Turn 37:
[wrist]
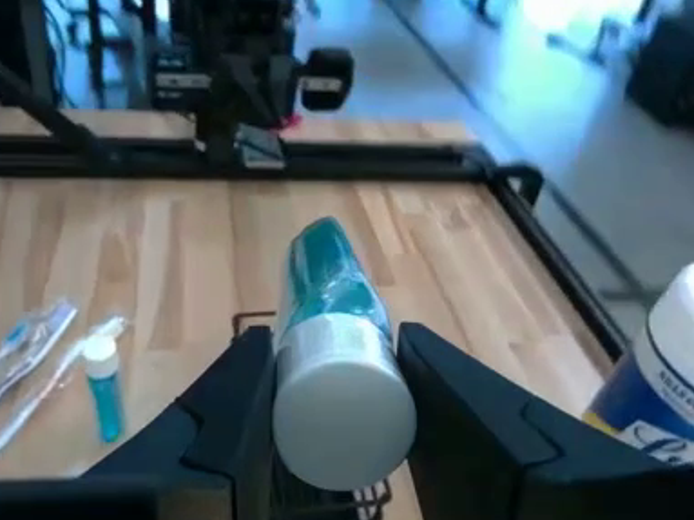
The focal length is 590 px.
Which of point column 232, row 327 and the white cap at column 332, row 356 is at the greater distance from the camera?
Point column 232, row 327.
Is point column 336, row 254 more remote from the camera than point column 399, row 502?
No.
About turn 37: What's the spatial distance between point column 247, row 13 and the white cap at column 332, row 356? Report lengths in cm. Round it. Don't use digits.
Forty-seven centimetres.
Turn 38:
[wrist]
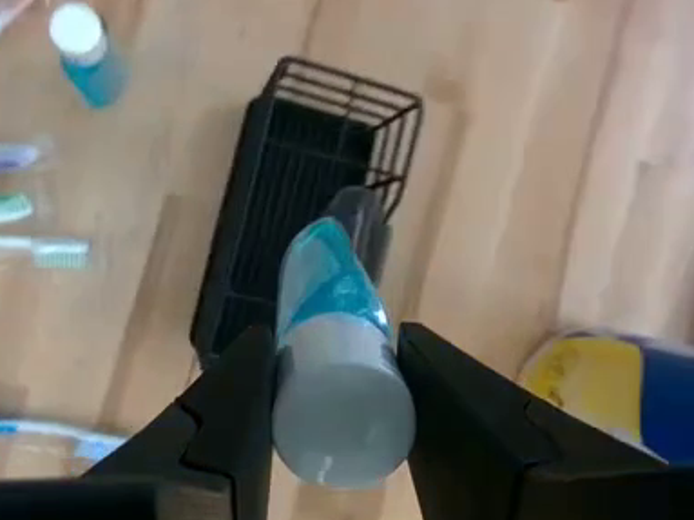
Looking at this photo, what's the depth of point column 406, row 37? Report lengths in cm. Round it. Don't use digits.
Thirty-nine centimetres.
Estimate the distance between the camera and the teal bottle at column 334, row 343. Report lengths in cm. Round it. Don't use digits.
Nine centimetres.
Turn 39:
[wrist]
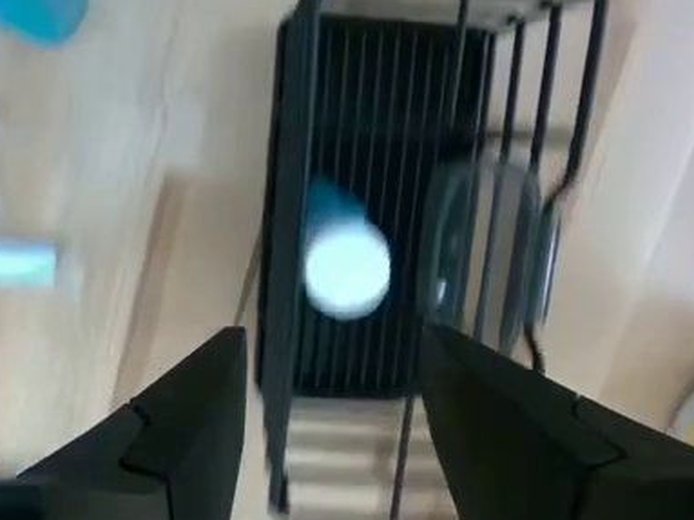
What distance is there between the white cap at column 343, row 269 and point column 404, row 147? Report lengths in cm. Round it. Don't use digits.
Eleven centimetres.
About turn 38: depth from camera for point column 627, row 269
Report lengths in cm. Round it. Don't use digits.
Forty-four centimetres.
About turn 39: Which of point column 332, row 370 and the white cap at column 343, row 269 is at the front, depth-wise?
The white cap at column 343, row 269.
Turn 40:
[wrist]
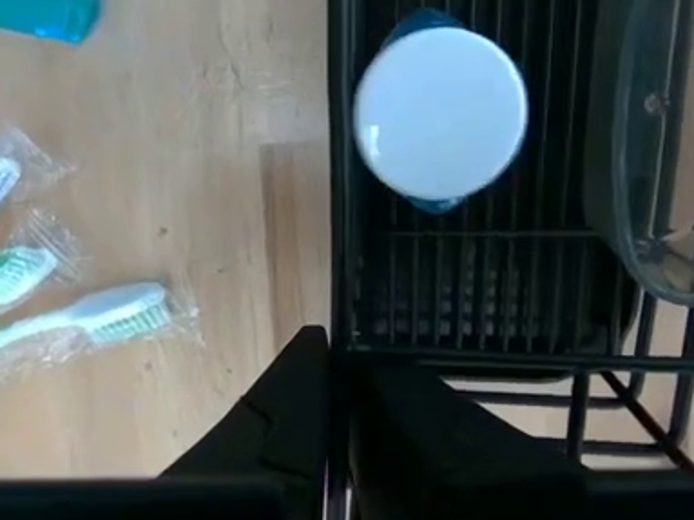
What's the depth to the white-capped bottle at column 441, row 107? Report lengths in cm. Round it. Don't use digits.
Eight centimetres.
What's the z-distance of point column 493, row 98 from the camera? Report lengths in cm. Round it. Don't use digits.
Eight centimetres.
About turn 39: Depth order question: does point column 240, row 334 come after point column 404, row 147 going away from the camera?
No.
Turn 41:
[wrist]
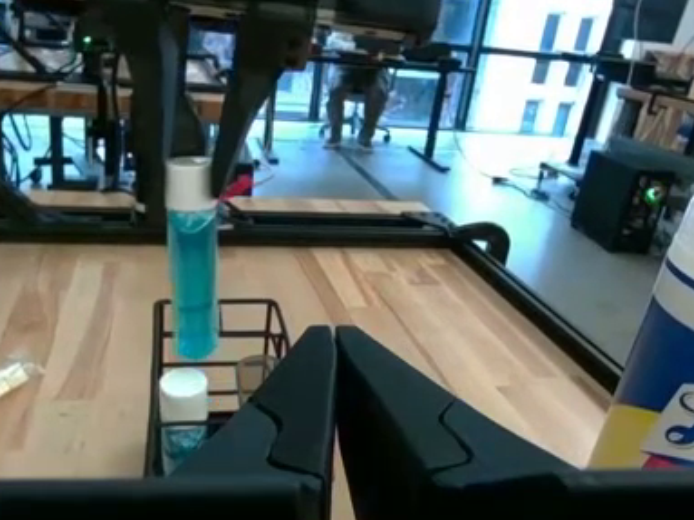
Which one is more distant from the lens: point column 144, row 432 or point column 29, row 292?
Point column 29, row 292.
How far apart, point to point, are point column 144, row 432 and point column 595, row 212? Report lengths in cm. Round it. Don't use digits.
Three hundred thirty centimetres.
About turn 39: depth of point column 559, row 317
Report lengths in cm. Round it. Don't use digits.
Twenty-eight centimetres.
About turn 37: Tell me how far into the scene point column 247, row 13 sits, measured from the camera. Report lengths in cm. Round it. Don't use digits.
Fifty centimetres.
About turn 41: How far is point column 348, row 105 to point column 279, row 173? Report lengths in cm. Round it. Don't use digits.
One hundred seventeen centimetres.
